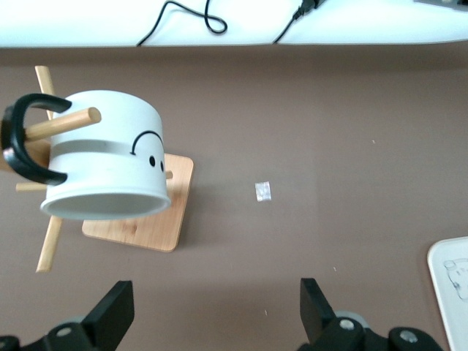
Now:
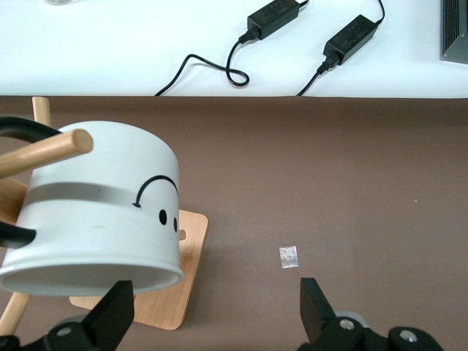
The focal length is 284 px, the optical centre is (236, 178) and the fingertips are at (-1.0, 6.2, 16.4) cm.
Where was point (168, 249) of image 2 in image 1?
[157, 183]
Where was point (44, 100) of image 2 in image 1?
[45, 69]
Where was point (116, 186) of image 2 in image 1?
[117, 140]
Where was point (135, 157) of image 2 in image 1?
[128, 118]
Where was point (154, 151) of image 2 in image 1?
[141, 112]
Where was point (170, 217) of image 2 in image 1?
[158, 161]
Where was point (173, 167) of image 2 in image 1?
[157, 122]
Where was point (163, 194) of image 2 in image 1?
[151, 144]
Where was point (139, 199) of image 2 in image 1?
[134, 149]
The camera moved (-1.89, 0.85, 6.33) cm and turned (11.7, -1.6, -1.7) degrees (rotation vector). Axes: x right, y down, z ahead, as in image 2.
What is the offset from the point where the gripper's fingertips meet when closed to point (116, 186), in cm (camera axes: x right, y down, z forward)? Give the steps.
Match in image 1: (117, 140)
Lens distortion: small
With the camera's turn undone = (117, 140) rotated by (-11.7, 1.6, 1.7) degrees = (127, 195)
Parallax in x = 127 - 116 = 11 px
Pixels from centre = 127 - 236 = -109 px
Depth = (focal length * move right - pixels from centre * move ahead) / parallax = (284 * (-1.89) - (-109) * 6.33) / 11 = (-536.76 - (-689.97)) / 11 = 153.21 / 11 = 13.9 cm
Right of the camera = (x - centre x) * depth / focal length = (116 - 236) * 13.9 / 284 = -5.9 cm
Down from the camera = (y - centre y) * depth / focal length = (186 - 178) * 13.9 / 284 = 0.4 cm
Offset = (right, down, depth) - fingertips = (-5.9, 0.4, 13.9) - (-1.0, 6.2, 16.4) = (-4.9, -5.8, -2.5) cm
Would the fingertips close on that exact spot? no
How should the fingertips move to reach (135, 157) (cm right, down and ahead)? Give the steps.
Match in image 1: (128, 118)
Lens distortion: small
With the camera's turn undone = (128, 118) rotated by (-11.7, 1.6, 1.7) degrees = (140, 174)
Parallax in y = 174 - 157 = 17 px
Pixels from centre = 174 - 178 = -4 px
Depth = (focal length * move down - pixels from centre * move ahead) / parallax = (284 * 0.85 - (-4) * 6.33) / 17 = (241.4 - (-25.32)) / 17 = 266.72 / 17 = 15.7 cm
Right of the camera = (x - centre x) * depth / focal length = (135 - 236) * 15.7 / 284 = -5.6 cm
Down from the camera = (y - centre y) * depth / focal length = (157 - 178) * 15.7 / 284 = -1.2 cm
Offset = (right, down, depth) - fingertips = (-5.6, -1.2, 15.7) - (-1.0, 6.2, 16.4) = (-4.6, -7.4, -0.7) cm
Would the fingertips close on that exact spot? no
